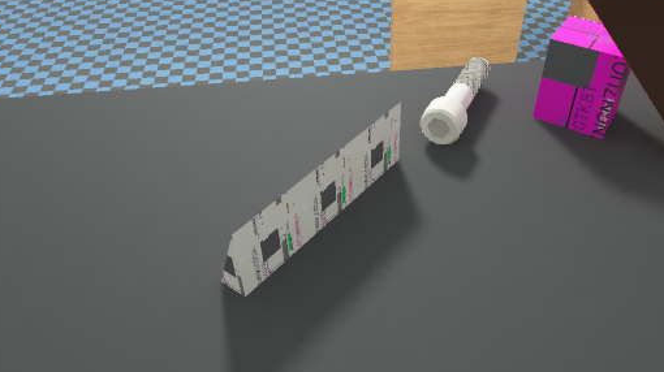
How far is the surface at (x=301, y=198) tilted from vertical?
~0 deg

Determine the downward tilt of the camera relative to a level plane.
~40 deg

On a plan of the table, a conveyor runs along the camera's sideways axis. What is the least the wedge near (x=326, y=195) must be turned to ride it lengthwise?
~51 deg

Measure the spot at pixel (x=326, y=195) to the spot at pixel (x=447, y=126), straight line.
~12.2 centimeters

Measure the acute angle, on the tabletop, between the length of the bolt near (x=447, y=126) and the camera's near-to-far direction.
~30 deg

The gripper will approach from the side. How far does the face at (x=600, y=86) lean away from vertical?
~0 deg

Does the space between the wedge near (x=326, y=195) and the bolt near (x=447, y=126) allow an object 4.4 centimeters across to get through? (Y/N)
N

